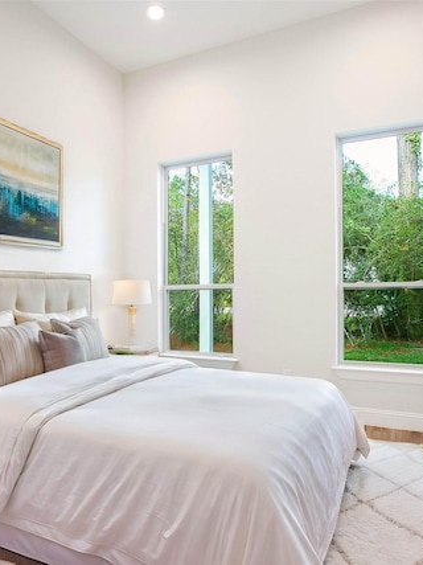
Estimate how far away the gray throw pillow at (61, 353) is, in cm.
263.1
